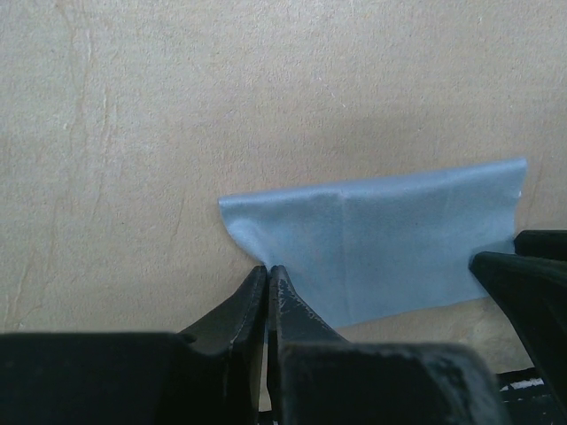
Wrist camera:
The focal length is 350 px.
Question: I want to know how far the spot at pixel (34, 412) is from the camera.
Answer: 1.1 in

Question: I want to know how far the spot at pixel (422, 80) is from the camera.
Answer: 5.9 in

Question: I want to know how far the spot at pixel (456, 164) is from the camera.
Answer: 6.3 in

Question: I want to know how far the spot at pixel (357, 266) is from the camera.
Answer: 6.3 in

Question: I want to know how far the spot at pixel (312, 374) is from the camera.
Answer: 1.2 in

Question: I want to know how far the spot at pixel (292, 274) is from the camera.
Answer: 6.1 in

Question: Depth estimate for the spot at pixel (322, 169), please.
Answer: 5.9 in

